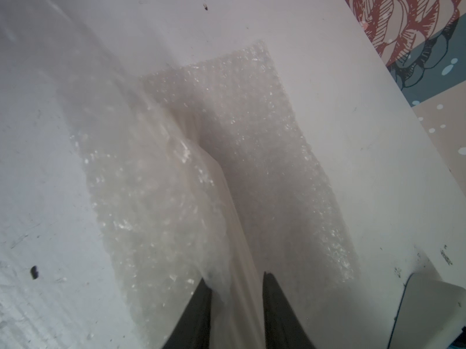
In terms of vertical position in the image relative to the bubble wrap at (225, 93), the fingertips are further down.
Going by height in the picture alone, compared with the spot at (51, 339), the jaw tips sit higher.
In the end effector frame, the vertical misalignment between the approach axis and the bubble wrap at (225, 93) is 0.07 m up.
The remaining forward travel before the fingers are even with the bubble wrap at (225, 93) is 0.15 m.
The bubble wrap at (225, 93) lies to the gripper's left.
